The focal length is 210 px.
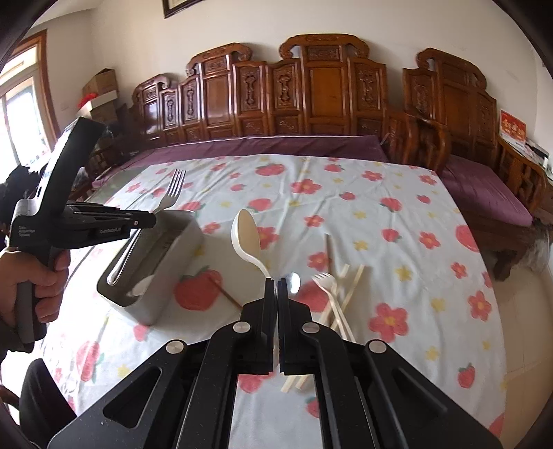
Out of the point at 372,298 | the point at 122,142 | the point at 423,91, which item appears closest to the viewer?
the point at 372,298

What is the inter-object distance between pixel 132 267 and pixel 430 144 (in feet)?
3.280

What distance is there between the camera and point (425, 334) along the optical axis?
0.648ft

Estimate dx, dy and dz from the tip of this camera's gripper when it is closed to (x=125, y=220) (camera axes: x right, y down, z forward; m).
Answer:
(-0.127, -0.047, 0.018)

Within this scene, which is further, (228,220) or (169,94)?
(169,94)

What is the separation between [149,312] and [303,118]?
3.935 feet

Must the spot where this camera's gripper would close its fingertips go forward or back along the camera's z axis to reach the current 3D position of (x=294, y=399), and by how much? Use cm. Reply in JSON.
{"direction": "forward", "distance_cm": 4.4}

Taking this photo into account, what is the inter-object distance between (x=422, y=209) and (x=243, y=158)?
53.2 cm

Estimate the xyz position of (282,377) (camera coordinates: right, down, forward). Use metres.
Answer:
(0.008, 0.158, 0.195)

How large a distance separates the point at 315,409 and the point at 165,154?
1.523 m

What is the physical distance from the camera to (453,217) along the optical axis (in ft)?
1.125

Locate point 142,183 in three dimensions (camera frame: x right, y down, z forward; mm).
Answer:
(-480, -180, 650)

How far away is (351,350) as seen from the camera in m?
0.070

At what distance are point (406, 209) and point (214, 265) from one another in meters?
0.388

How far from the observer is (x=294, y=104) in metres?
1.072

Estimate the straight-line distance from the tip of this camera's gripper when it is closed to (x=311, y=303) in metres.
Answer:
0.152

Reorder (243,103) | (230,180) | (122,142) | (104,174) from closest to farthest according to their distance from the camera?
(230,180)
(243,103)
(104,174)
(122,142)

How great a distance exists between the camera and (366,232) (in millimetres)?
345

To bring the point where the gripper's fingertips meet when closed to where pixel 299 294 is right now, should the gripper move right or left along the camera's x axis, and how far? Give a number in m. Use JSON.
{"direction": "right", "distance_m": 0.031}

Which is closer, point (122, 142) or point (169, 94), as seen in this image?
point (169, 94)

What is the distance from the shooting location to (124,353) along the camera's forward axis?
0.704 feet

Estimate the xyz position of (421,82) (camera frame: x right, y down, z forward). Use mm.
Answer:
(815, -845, 747)

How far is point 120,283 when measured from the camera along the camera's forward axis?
0.299 m

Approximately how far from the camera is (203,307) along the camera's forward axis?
274 mm

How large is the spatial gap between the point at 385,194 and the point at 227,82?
4.106 feet

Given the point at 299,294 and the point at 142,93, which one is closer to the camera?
the point at 299,294

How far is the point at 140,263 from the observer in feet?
1.147
